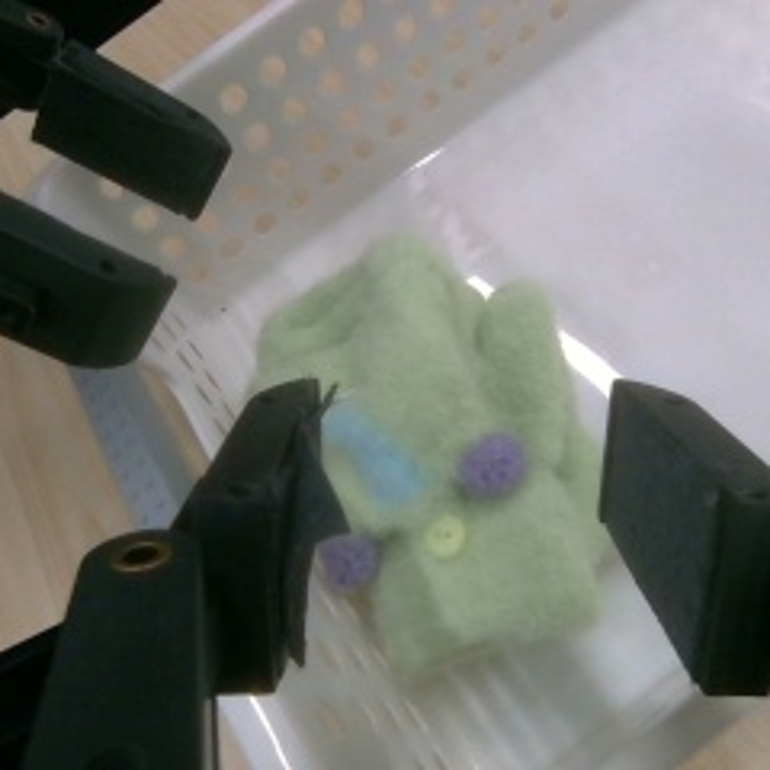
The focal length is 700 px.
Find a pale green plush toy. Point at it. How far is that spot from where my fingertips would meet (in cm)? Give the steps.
Where the fingertips would meet: pixel (454, 438), depth ≈ 11.2 cm
Pale green plush toy: pixel (460, 450), depth ≈ 16.7 cm
Forward = object depth − fingertip depth = 16.7 − 11.2 = 5.5 cm
Right of the fingertips ≈ 0.6 cm
Down from the fingertips ≈ 0.7 cm
Distance = √(forward² + right² + down²) = √(5.5² + 0.6² + 0.7²) = 5.6 cm
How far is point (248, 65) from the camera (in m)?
0.208
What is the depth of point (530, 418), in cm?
17.4
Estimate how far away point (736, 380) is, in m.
0.200
